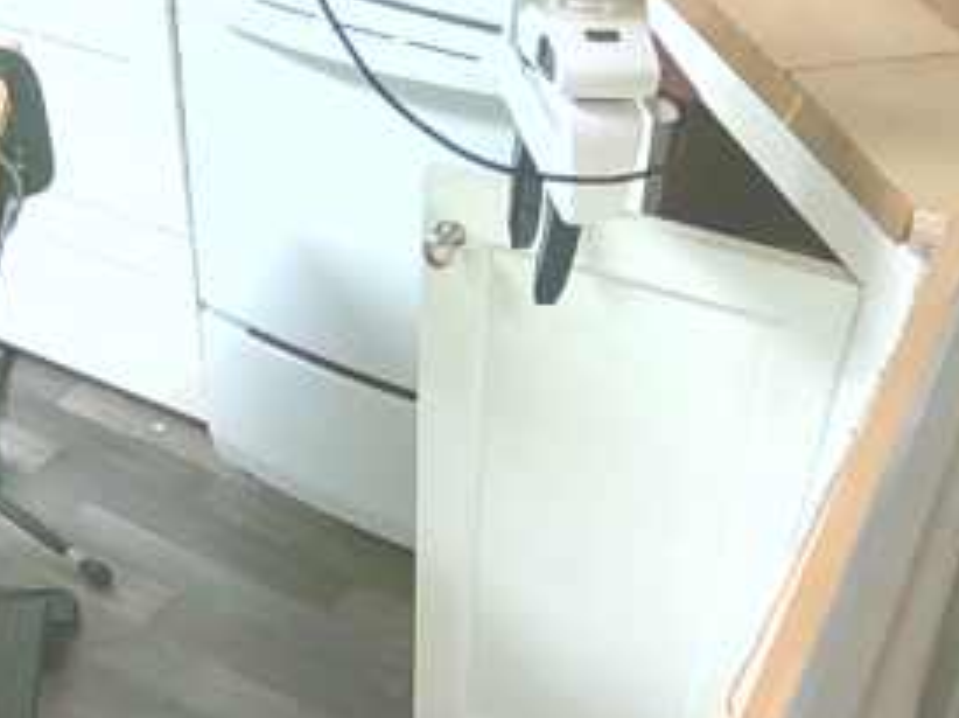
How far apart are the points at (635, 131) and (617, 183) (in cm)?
3.3
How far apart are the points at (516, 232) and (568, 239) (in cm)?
8.9
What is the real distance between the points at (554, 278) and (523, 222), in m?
0.071
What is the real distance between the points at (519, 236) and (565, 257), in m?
0.081
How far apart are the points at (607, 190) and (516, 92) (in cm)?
14.7
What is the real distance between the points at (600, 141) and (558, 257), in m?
0.124
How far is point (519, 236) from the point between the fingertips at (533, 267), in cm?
3.2
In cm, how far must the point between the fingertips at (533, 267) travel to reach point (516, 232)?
3.3
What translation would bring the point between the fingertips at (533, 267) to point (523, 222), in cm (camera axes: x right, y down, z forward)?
-0.7, -3.3, 1.4
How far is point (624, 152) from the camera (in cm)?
81.6
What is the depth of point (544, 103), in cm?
87.9
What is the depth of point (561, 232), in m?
0.899
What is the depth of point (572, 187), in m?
0.821
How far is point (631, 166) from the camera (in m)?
0.821
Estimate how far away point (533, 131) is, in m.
0.901
